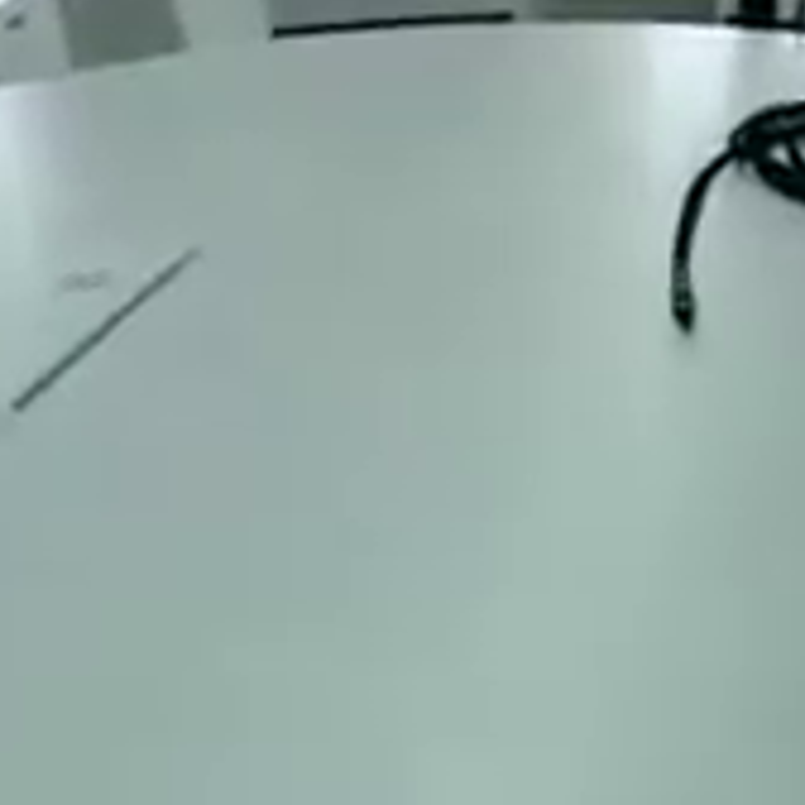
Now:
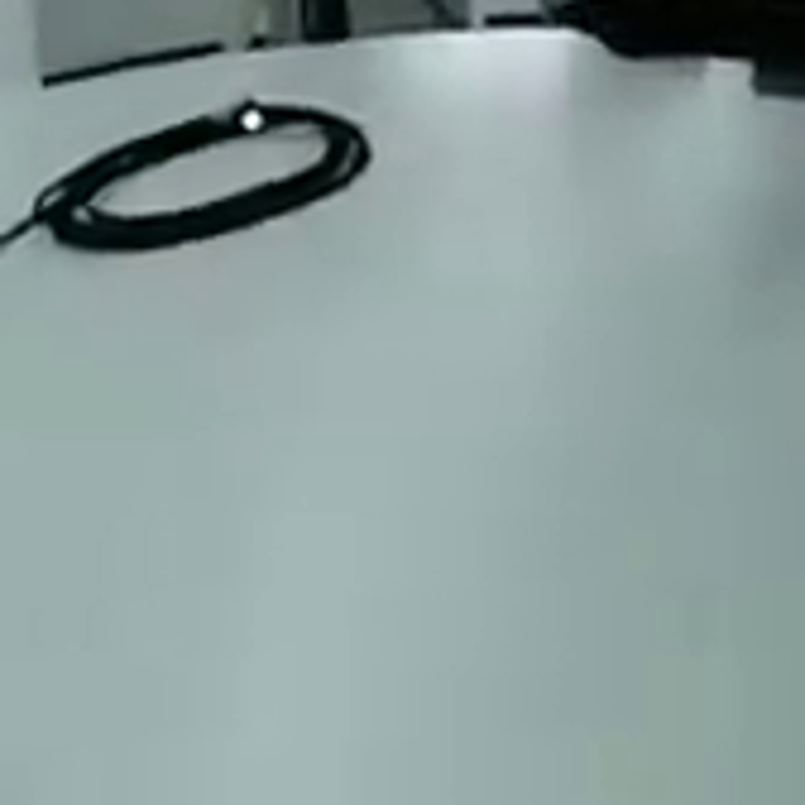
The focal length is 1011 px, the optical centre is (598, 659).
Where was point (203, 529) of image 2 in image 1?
out of view
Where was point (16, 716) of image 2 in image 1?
out of view
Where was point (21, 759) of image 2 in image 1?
out of view
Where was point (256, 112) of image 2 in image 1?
out of view
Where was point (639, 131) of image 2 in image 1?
out of view
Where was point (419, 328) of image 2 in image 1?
out of view
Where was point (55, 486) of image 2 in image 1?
out of view
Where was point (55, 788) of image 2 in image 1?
out of view
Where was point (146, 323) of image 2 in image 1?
out of view
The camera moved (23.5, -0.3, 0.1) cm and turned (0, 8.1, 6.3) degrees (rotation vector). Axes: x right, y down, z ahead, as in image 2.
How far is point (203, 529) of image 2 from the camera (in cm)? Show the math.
In image 1: out of view, so can't triangulate
Depth by eye: about 22.3 cm
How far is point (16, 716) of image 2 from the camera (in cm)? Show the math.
In image 1: out of view, so can't triangulate
Depth by eye: about 18.2 cm
